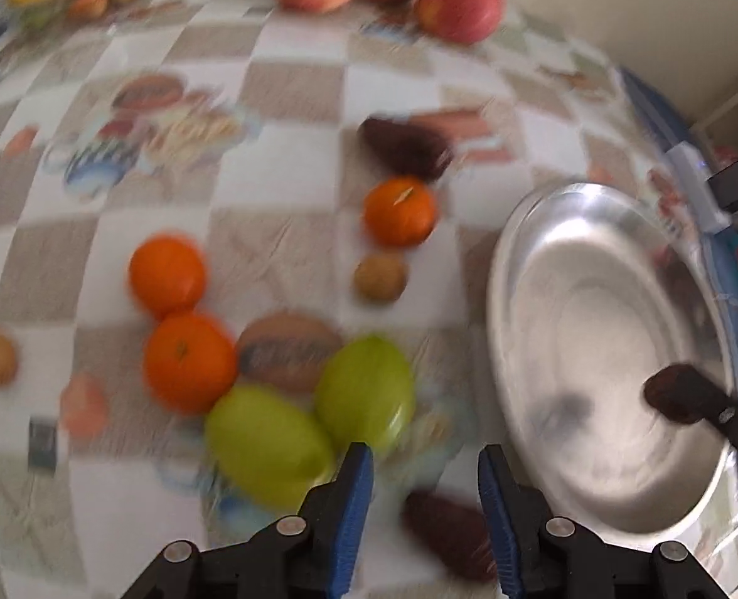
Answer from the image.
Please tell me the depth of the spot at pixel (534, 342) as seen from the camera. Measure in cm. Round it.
20 centimetres

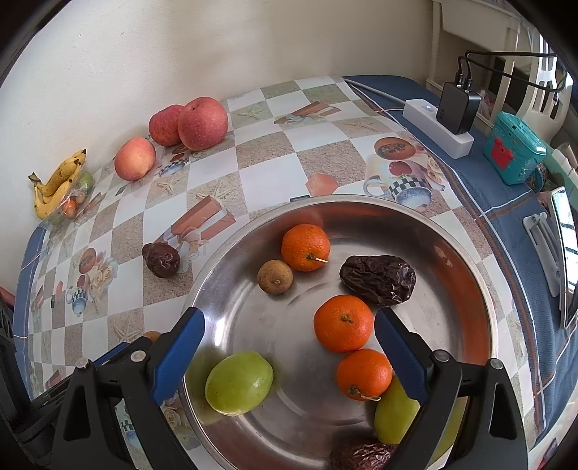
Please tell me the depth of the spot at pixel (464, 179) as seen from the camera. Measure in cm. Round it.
18 centimetres

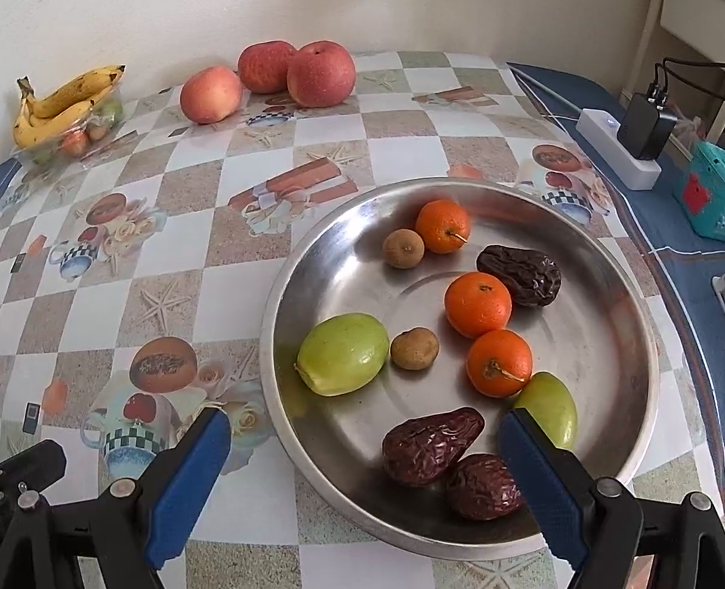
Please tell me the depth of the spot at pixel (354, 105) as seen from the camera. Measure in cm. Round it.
36 centimetres

